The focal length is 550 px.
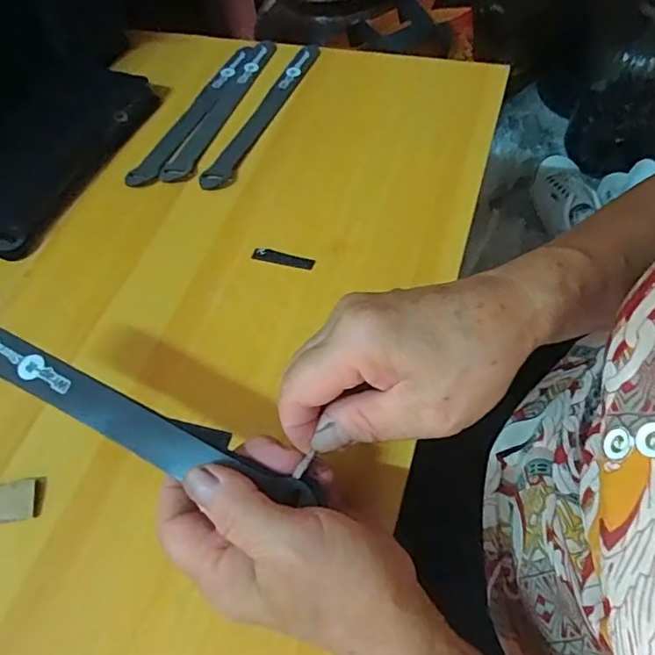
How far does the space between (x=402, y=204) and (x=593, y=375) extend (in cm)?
18.4

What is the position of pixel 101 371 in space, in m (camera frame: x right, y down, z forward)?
(-0.139, 0.027, 0.342)

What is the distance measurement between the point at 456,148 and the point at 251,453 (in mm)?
307

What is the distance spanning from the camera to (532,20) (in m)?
1.02

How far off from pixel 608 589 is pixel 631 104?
37.65 inches

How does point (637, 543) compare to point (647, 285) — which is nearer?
point (637, 543)

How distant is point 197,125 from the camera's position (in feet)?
1.54

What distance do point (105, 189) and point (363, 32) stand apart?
0.64 meters

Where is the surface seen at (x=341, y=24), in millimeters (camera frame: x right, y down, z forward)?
(22, -495, 904)

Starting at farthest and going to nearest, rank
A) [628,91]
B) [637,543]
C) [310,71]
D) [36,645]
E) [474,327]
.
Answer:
[628,91], [310,71], [36,645], [474,327], [637,543]

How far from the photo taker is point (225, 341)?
347 millimetres

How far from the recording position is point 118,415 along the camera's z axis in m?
0.26

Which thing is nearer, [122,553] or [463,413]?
[463,413]

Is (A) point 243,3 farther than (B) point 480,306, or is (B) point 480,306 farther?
(A) point 243,3

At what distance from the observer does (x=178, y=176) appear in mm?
434

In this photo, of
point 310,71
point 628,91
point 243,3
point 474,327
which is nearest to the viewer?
point 474,327

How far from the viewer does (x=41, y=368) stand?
0.27m

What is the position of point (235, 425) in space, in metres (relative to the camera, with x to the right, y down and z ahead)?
(-0.053, 0.056, 0.319)

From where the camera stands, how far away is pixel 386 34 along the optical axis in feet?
2.93

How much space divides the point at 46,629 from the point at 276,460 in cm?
14.6

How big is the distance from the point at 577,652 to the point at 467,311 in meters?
0.17

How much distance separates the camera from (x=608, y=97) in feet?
3.08

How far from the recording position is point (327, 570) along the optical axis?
0.20m
